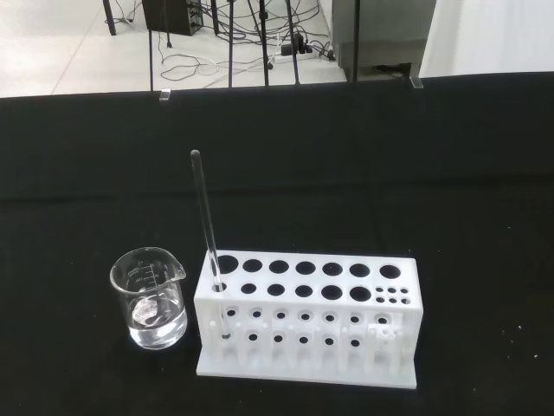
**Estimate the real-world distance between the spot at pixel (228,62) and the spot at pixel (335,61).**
About 54.4 centimeters.

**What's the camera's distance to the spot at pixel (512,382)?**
About 55.4 centimeters.

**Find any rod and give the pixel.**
(208,234)

